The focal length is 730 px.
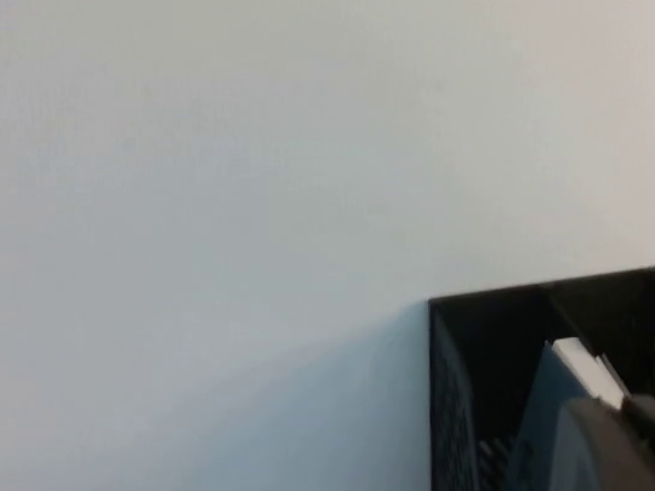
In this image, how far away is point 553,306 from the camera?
0.524m

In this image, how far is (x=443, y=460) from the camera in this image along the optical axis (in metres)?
0.557

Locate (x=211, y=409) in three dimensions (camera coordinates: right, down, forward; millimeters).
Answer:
(-88, 124, 553)

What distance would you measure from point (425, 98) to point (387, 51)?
40 mm

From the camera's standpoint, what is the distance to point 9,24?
1.378 ft

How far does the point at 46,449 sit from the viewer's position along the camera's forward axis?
0.543 meters

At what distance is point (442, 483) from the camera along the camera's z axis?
573 mm

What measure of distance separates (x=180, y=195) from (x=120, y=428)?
192 millimetres

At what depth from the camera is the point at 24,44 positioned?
1.395ft

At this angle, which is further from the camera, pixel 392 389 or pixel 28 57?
pixel 392 389

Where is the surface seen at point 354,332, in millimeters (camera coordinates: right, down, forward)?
(20, 65, 545)

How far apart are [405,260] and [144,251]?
182 mm

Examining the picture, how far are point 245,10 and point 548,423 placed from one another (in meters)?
0.328

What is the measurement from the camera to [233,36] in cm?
44.2

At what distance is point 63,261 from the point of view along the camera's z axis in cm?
48.3

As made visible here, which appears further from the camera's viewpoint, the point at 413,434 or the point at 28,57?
the point at 413,434

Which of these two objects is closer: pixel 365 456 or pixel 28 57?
pixel 28 57

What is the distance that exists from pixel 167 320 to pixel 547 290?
27.5 centimetres

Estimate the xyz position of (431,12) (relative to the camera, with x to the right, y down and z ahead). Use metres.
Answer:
(0.063, -0.143, 0.456)

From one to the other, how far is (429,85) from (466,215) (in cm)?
9.8

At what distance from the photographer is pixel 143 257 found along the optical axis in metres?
0.491
